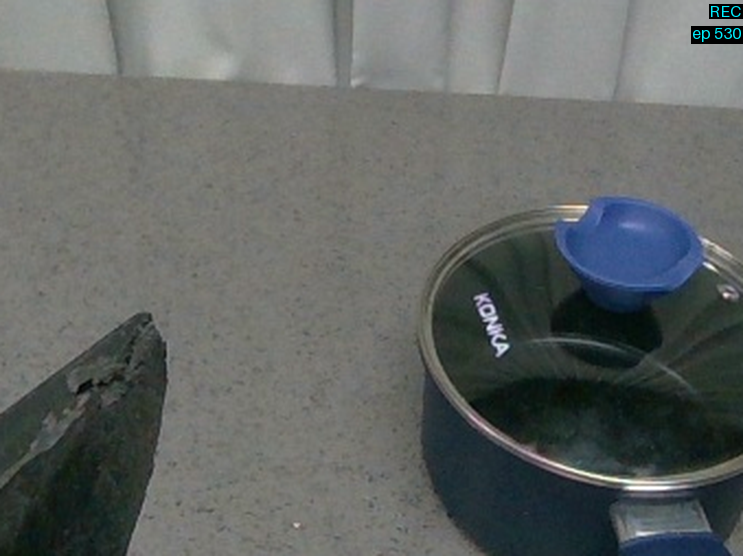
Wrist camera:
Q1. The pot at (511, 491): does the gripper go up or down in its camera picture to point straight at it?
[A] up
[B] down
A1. B

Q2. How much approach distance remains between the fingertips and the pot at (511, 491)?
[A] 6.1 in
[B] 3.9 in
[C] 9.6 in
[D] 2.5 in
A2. A

